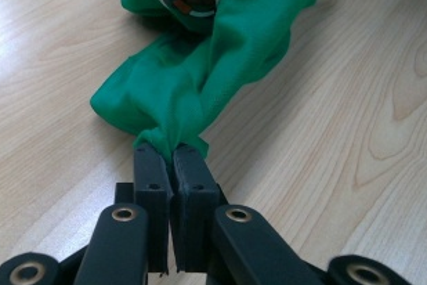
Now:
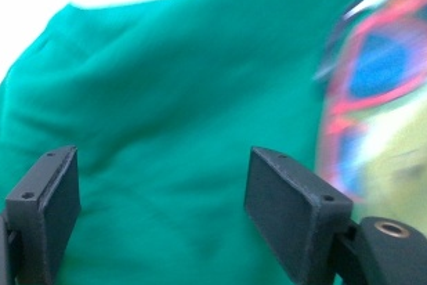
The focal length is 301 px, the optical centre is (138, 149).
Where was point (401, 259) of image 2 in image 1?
on the gripper
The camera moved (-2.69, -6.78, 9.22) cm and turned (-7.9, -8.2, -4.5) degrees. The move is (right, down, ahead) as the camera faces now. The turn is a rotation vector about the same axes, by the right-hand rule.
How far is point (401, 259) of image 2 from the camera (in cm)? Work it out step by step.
Same point in image 1: it moves with the camera, so can't triangulate
Estimated depth ≈ 5.5 cm
